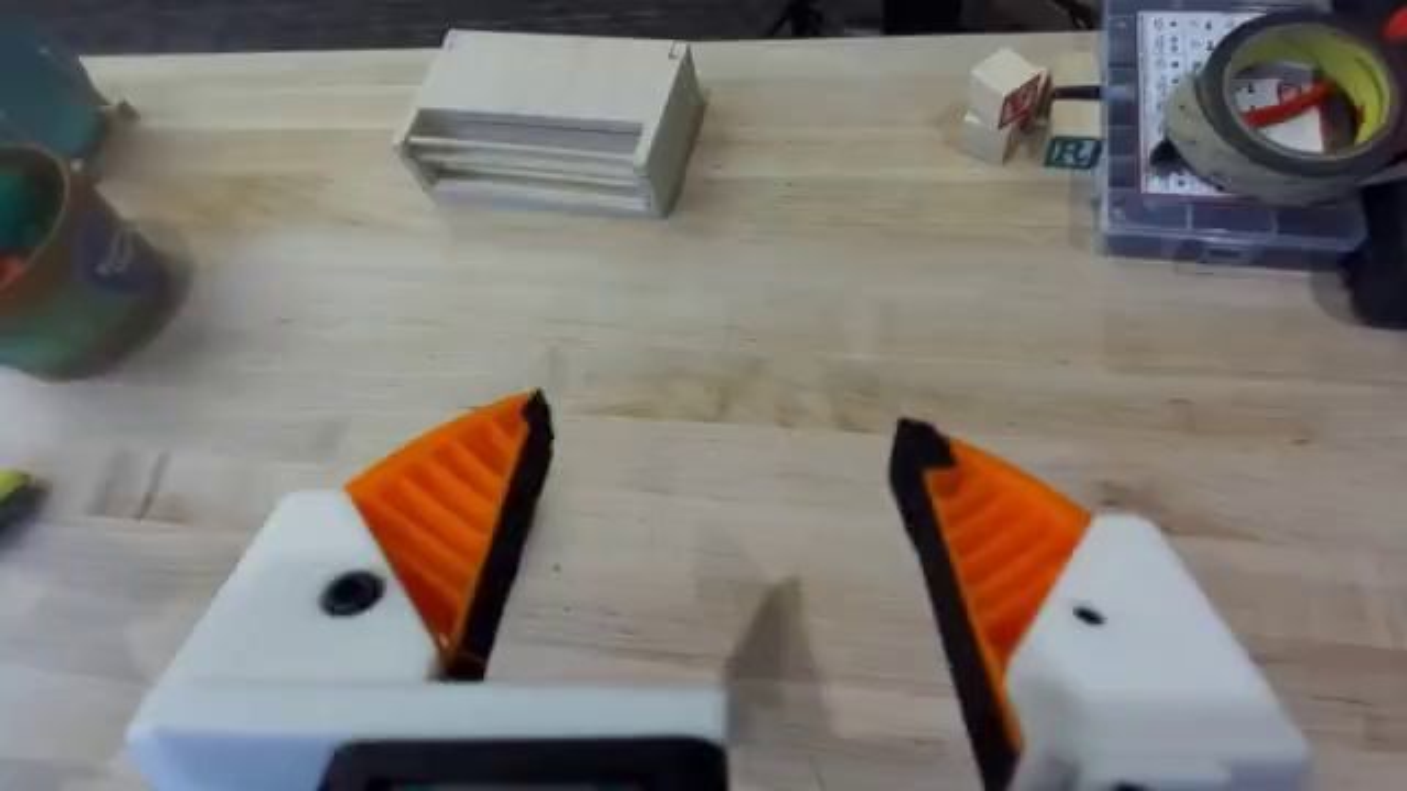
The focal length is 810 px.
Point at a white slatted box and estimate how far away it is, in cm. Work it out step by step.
Location: (555, 119)
Edge pixels: (414, 111), (697, 131)
Size in pixels = √((697 - 414)² + (131 - 111)²) = 284 px
Real size ≈ 19.5 cm
Depth = focal length × real size / size in pixels = 810 × 19.5 / 284 = 55.6 cm
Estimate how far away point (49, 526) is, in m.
0.511
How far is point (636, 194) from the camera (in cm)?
54.6
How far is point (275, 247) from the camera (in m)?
0.588
